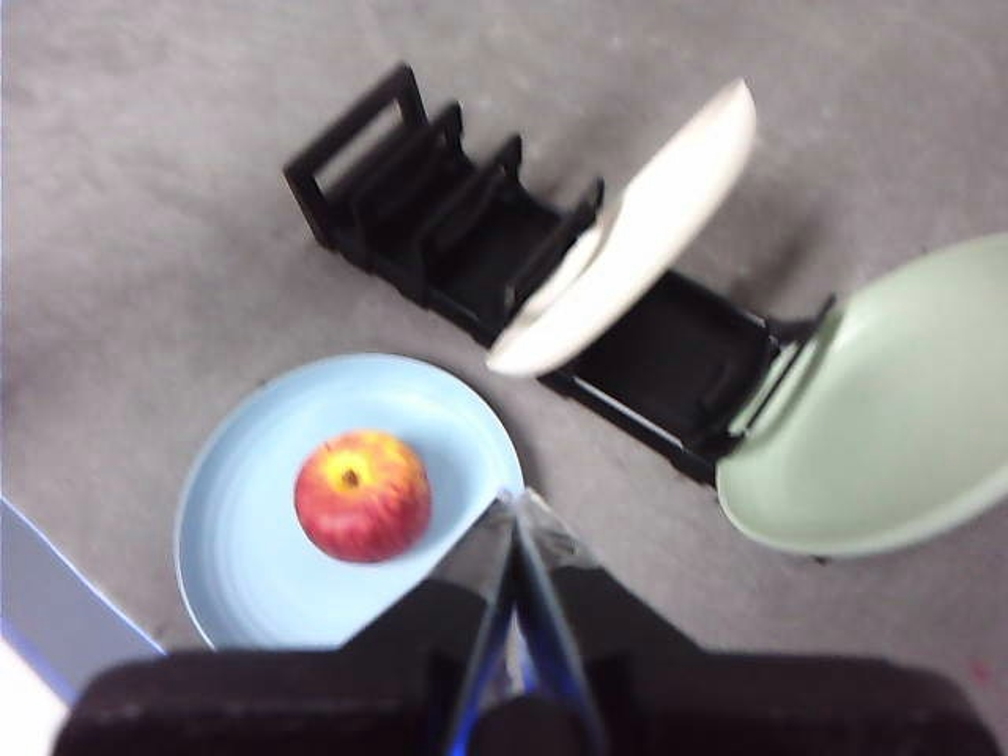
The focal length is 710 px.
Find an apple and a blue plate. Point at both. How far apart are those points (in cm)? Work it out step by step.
Apple: pixel (363, 489), depth ≈ 36.7 cm
Blue plate: pixel (260, 589), depth ≈ 40.7 cm
Difference in the image plane ≈ 9.2 cm
Depth difference = 40.7 - 36.7 = 4.0 cm
Straight-line distance = sqrt(difference in the image plane^2 + depth difference^2) = sqrt(9.2^2 + 4.0^2) = 10.0 cm
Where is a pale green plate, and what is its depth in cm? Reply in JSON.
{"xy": [876, 449], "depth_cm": 35.5}
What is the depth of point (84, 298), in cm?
50.7
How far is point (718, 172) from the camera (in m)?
0.30
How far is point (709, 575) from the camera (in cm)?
40.7
